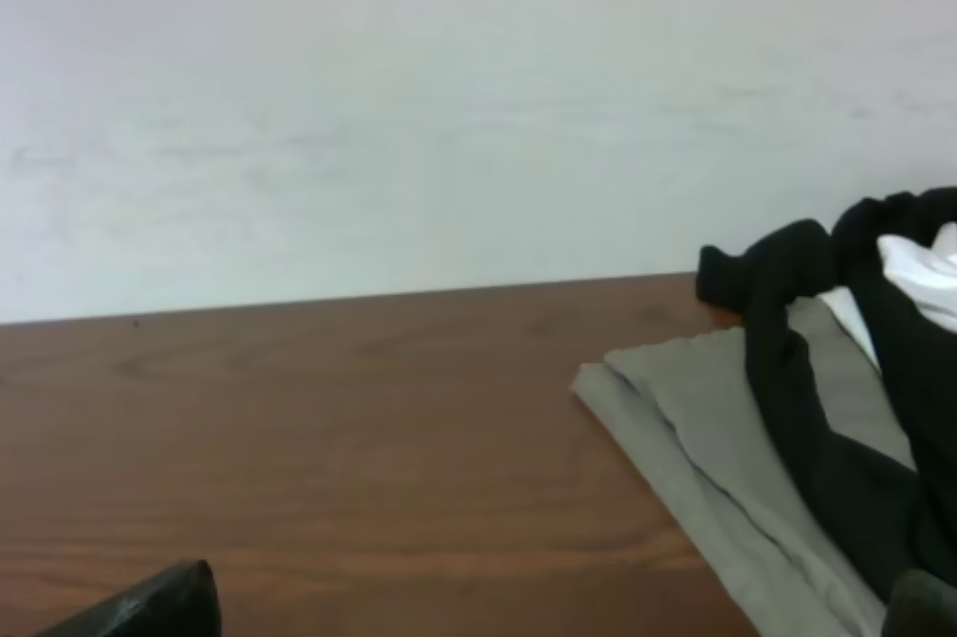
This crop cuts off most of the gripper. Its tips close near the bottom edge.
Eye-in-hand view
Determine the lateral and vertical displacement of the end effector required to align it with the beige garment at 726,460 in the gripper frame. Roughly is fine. It's 0.09 metres right and 0.12 metres down.
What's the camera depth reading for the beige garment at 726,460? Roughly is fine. Close to 0.36 metres.
